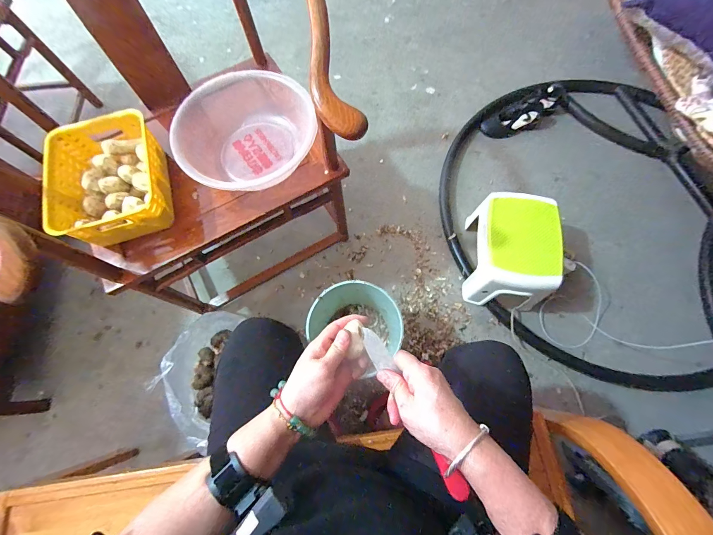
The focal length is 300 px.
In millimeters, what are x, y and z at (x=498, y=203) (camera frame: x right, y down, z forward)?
(407, -184, 871)

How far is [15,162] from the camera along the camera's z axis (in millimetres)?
1168

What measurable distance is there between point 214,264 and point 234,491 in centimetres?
81.9

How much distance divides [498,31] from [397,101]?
0.64 m

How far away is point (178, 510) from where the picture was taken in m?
0.30

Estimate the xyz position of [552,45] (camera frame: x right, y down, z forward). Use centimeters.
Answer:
(86.3, -97.6, 134.4)

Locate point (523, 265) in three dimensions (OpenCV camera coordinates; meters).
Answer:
(0.459, -0.006, 0.839)

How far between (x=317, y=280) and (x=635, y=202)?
1216 millimetres

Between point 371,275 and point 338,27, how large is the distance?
1.18 metres

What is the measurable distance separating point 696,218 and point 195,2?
7.284 feet

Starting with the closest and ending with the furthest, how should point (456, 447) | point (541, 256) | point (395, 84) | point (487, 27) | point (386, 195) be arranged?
point (456, 447)
point (541, 256)
point (386, 195)
point (395, 84)
point (487, 27)

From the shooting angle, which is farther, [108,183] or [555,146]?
[555,146]

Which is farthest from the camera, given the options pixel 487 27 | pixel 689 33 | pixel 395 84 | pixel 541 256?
pixel 487 27

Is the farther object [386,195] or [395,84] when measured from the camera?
[395,84]

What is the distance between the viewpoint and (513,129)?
1.17m

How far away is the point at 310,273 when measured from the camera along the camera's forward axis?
1012 millimetres

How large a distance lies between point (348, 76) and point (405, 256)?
2.707ft

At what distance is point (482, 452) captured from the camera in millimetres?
281

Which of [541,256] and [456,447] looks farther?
[541,256]

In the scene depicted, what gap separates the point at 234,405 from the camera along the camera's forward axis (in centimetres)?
51.2

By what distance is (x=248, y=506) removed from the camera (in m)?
0.31

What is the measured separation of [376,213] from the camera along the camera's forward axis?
108.6 centimetres

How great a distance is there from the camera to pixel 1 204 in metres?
0.84
